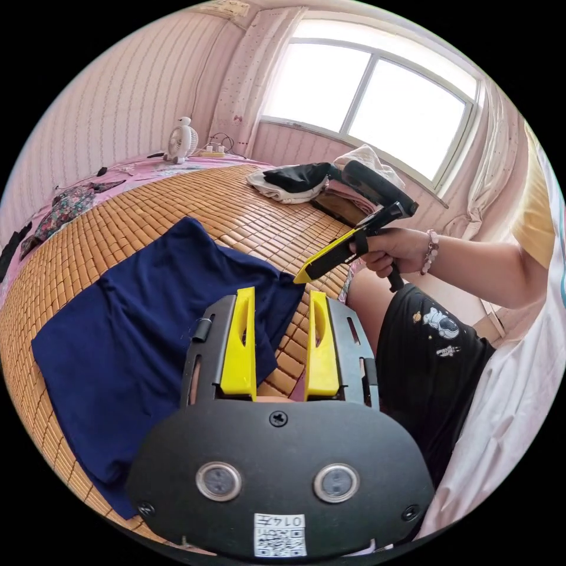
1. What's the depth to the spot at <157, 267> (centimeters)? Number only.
23.7
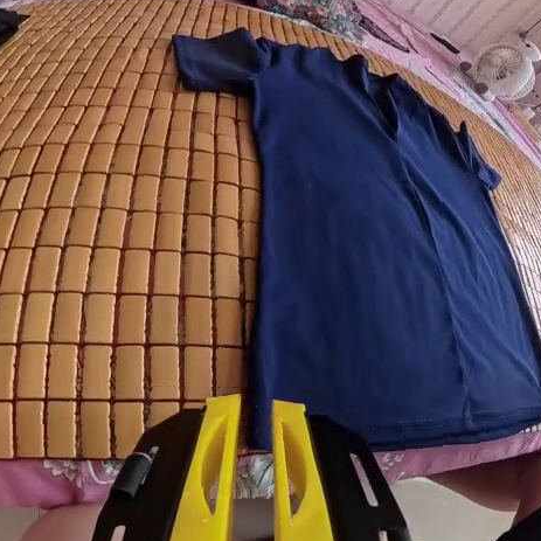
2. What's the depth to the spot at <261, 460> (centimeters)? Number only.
21.0
